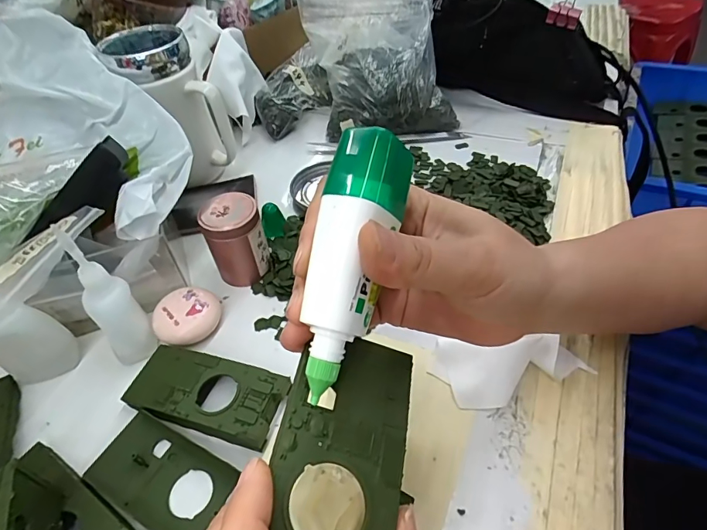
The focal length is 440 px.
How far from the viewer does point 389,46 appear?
1.584ft

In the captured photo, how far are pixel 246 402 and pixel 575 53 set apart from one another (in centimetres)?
48.4

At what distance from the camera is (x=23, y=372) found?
309mm

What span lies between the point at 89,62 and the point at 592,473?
0.472m

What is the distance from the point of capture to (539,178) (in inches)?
17.03

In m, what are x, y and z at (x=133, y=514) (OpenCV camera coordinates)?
(-0.125, 0.142, 0.251)

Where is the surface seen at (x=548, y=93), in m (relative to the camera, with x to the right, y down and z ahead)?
(0.221, -0.194, 0.501)

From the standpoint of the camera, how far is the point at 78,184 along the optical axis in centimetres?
29.7

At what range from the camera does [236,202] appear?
33.9 cm

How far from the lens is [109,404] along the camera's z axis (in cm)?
30.3

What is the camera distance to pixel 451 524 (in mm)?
239

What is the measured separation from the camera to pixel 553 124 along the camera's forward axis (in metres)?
0.500

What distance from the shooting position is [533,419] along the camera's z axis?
27.6 cm

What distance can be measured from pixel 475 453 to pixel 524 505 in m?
0.035

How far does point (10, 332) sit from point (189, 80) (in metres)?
0.252

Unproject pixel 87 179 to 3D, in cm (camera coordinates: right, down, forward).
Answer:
(-17.9, -5.7, 29.7)

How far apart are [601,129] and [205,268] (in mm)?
445

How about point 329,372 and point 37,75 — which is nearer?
point 329,372

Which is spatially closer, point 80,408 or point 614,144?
point 80,408

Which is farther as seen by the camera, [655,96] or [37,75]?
[655,96]

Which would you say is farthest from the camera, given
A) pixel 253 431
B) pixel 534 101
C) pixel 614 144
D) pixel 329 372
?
pixel 534 101

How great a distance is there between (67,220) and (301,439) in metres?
0.237

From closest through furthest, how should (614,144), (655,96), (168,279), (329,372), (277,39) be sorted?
(329,372)
(168,279)
(614,144)
(277,39)
(655,96)
